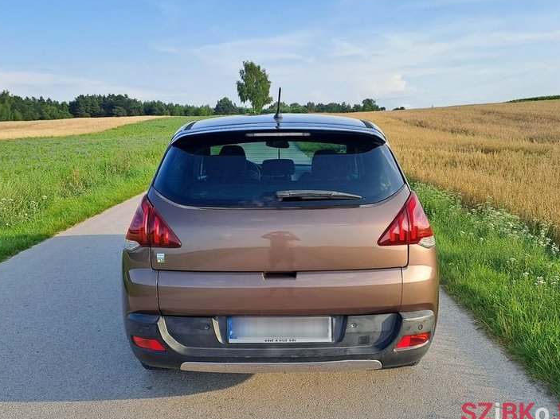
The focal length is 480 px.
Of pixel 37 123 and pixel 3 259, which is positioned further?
pixel 37 123

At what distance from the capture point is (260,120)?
10.6 ft

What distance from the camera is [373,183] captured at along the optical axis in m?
2.65

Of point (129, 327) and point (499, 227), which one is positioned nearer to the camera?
point (129, 327)

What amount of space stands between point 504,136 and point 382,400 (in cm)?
2942

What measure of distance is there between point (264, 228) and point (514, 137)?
29.0m

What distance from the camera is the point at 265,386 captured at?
2948 mm

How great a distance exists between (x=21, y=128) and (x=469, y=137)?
182ft

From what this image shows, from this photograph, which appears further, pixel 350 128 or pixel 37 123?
pixel 37 123

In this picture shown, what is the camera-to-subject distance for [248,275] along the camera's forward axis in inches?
96.6

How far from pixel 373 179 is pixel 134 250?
1356 mm

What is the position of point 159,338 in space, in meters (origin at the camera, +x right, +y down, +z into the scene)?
(-0.63, 0.68, 2.55)

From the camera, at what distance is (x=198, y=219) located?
8.15 ft

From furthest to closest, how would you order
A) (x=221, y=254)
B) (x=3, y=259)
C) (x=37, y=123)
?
1. (x=37, y=123)
2. (x=3, y=259)
3. (x=221, y=254)

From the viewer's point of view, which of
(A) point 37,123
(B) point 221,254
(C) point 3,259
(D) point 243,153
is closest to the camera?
(B) point 221,254

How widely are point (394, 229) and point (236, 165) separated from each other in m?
0.95

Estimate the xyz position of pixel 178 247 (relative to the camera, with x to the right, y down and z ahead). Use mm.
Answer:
(-523, 196, 2484)

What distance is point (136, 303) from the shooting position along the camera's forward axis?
2.57 meters

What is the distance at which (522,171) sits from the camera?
38.1 ft

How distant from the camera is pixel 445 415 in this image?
102 inches

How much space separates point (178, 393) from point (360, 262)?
1368 mm

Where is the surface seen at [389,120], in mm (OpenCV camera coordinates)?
(11864, -9630, 52002)

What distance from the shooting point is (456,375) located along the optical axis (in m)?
3.01
